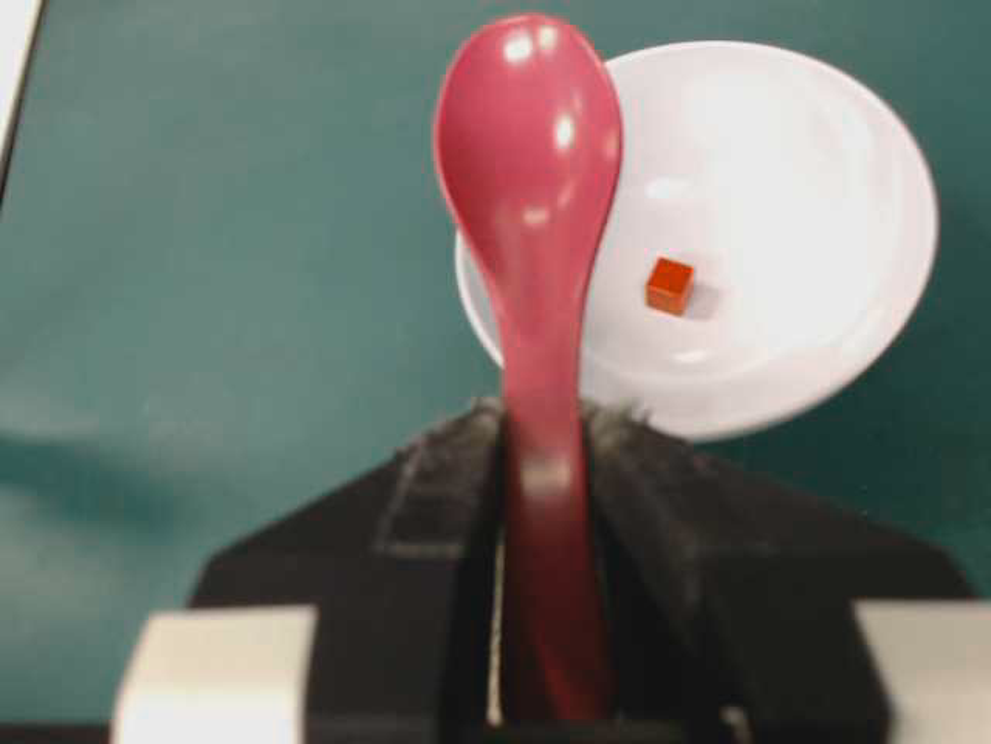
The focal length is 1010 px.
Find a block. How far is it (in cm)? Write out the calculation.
Position in the image: (669, 285)
Opposite edges: (661, 310), (677, 262)
Size in pixels = √((677 - 661)² + (310 - 262)²) = 51 px
Physical size ≈ 1.8 cm
Depth = focal length · physical size / size in pixels = 1010 · 1.8 / 51 = 35.6 cm
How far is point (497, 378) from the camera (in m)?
0.374
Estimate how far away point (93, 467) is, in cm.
39.5
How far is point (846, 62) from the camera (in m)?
0.404
